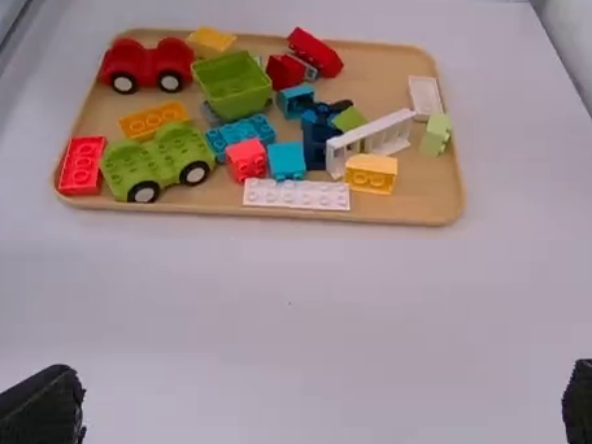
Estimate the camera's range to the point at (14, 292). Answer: Around 40.9 cm.
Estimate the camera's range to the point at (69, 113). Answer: Around 53.1 cm.
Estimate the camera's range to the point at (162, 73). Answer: Around 53.4 cm.
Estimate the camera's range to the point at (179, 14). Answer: Around 64.9 cm.
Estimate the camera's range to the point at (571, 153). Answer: Around 53.1 cm.
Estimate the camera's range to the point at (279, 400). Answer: Around 36.7 cm.
